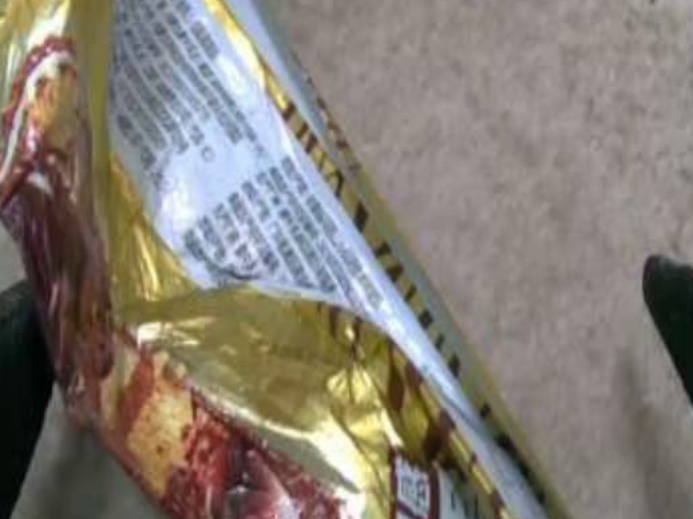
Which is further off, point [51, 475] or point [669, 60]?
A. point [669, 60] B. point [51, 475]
A
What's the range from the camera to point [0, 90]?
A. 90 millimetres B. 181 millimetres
A
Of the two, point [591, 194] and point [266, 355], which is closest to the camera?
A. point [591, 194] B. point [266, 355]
B
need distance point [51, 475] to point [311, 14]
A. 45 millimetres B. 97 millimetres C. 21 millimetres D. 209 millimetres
B
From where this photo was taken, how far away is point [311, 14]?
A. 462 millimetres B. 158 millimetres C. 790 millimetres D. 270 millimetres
B
